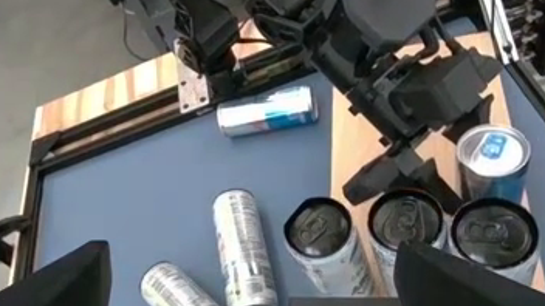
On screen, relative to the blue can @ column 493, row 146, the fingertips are lower.
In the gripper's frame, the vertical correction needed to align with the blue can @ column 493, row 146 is 0.062 m down.
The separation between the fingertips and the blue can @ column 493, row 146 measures 0.379 m.
